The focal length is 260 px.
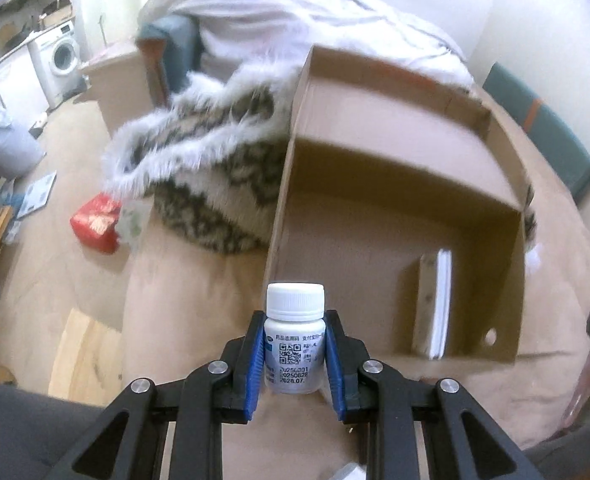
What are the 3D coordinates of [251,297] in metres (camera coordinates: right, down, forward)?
(-0.048, 0.064, 0.283)

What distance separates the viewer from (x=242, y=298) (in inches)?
11.03

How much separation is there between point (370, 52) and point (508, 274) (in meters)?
0.833

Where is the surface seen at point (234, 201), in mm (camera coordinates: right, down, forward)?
(-65, -41, 272)

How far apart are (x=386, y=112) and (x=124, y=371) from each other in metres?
0.425

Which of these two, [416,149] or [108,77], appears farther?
[108,77]

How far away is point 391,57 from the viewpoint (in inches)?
28.40

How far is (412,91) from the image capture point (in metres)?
0.299

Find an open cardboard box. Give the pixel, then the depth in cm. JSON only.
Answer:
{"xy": [381, 165], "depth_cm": 22.3}

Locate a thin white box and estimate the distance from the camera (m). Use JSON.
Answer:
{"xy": [437, 303], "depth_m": 0.247}

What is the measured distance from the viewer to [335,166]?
0.240m

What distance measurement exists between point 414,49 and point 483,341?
110.3cm

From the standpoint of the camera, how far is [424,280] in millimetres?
273

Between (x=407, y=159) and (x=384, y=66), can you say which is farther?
(x=384, y=66)

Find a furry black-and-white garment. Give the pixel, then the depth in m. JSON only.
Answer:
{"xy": [213, 165], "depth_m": 0.272}

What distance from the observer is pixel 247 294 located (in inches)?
11.18

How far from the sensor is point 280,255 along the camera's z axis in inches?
11.45

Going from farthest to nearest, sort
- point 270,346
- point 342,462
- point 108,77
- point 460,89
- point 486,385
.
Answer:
point 108,77 > point 460,89 > point 486,385 > point 342,462 > point 270,346

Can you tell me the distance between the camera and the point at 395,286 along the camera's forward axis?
29.2 centimetres

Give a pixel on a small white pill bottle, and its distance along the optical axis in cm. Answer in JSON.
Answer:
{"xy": [295, 333], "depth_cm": 9.5}

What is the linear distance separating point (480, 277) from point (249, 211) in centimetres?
31.0
